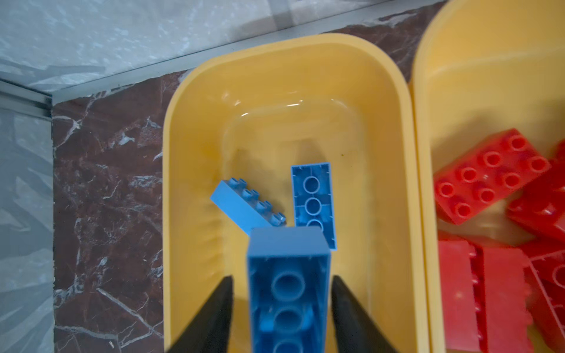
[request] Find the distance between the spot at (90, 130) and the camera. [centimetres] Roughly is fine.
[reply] 26 centimetres
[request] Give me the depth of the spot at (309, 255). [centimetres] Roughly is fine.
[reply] 8 centimetres
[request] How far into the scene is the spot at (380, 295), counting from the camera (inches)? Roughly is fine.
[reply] 6 inches
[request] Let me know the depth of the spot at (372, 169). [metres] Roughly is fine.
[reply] 0.16 metres
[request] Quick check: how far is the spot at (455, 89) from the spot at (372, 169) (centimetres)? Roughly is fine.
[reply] 8 centimetres
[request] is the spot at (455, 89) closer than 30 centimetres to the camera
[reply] Yes
